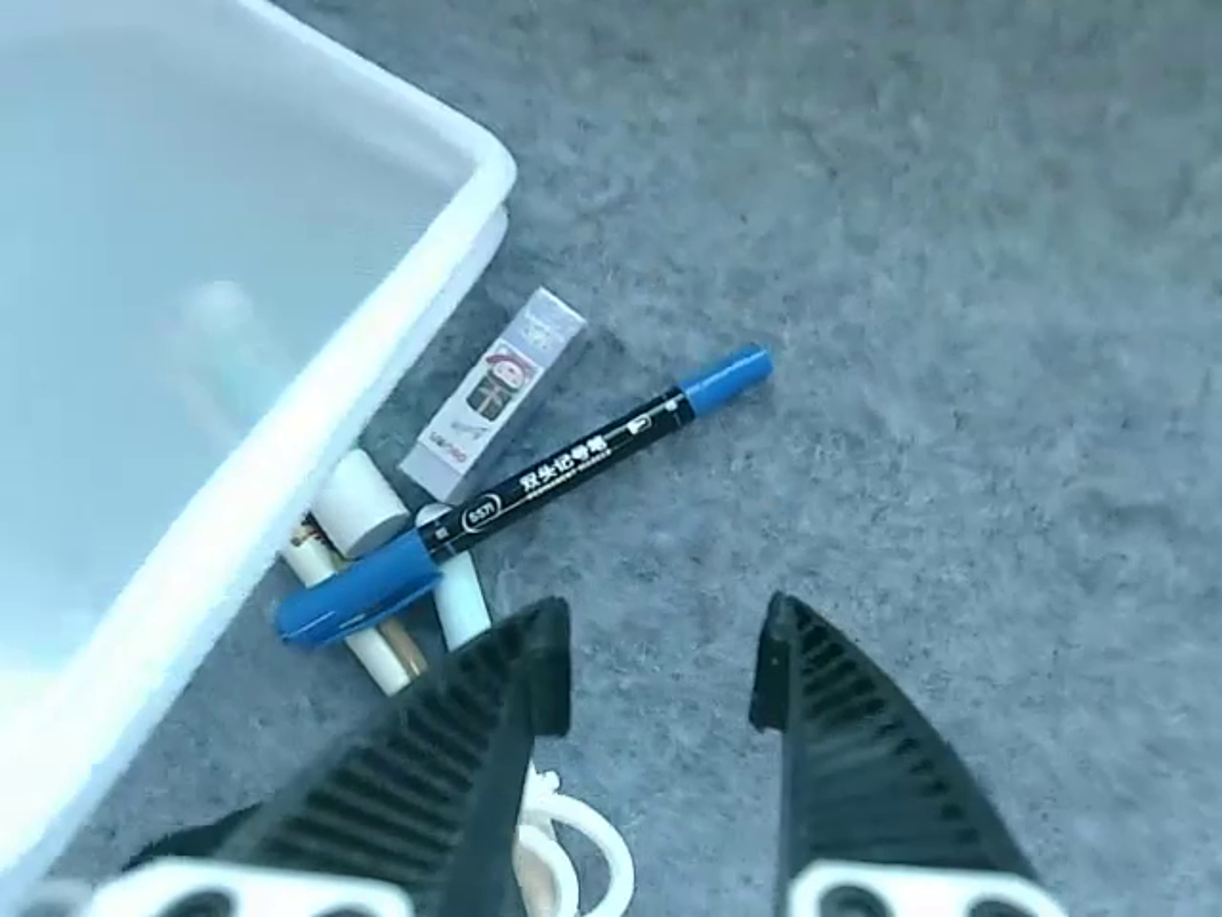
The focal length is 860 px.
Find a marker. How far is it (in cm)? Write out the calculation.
Pixel: (396, 574)
Edge pixels: (281, 637), (769, 371)
Span in pixels = sqrt((769 - 281)^2 + (637 - 371)^2) = 556 px
True span ≈ 14.1 cm
Depth = focal length * true span / span in pixels = 860 * 14.1 / 556 = 21.8 cm
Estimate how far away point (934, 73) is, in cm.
24.9
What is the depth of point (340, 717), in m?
0.227
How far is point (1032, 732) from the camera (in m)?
0.217
